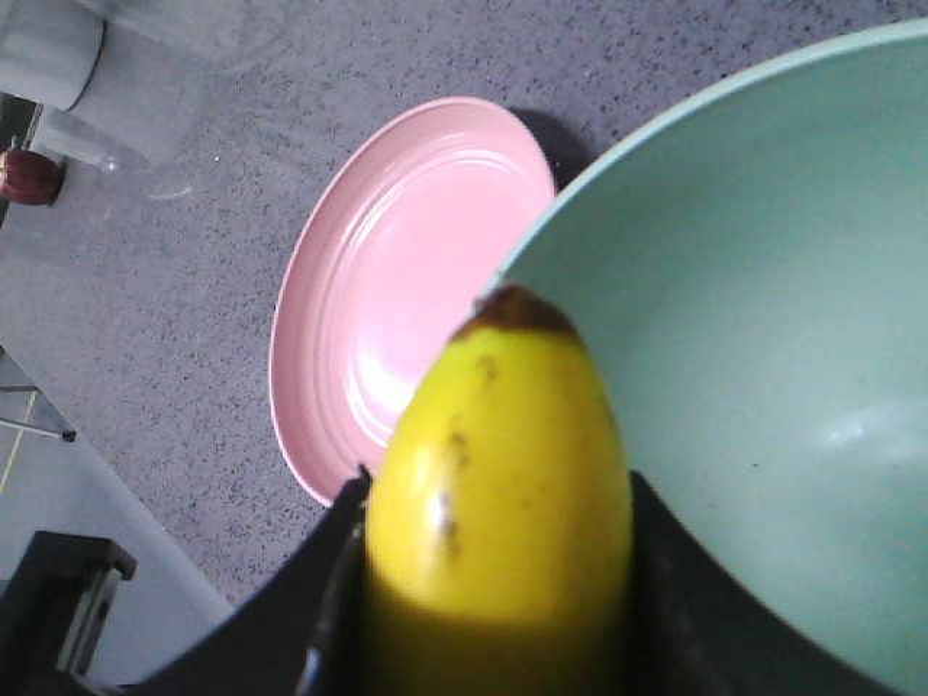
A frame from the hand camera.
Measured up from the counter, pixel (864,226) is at 1.9 in.
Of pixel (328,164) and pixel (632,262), pixel (632,262) is higher.
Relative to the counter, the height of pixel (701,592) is 5.7 in.
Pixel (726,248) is 2.3 in above the counter.
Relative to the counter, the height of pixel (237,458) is 0.0 in.
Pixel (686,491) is 1.0 in above the counter.
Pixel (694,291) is 2.1 in above the counter.
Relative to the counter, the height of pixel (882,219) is 1.9 in.
